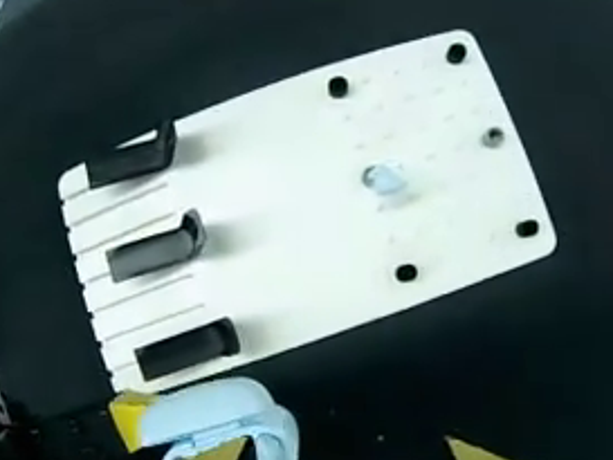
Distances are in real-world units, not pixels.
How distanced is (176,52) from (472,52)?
20.2cm

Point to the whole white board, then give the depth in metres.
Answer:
(319, 218), 0.281 metres

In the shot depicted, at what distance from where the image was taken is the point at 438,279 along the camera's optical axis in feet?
0.891

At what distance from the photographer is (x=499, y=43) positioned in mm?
292

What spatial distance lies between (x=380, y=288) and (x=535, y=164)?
131 mm

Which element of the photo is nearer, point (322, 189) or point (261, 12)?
point (322, 189)

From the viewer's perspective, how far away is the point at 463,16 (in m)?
0.297

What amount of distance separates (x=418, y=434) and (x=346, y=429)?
0.046 meters

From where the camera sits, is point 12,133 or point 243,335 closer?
point 243,335

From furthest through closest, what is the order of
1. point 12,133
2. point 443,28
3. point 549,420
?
point 12,133 > point 443,28 > point 549,420

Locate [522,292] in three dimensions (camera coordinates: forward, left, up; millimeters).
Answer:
(274, -135, -38)

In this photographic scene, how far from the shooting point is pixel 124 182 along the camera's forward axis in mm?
295

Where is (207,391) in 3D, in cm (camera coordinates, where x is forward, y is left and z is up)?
(14.5, 3.3, -5.2)

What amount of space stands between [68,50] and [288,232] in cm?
23.3

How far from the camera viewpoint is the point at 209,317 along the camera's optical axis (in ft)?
0.922

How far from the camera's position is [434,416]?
27.1cm

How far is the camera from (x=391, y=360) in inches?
10.89

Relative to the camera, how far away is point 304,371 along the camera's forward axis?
11.05 inches
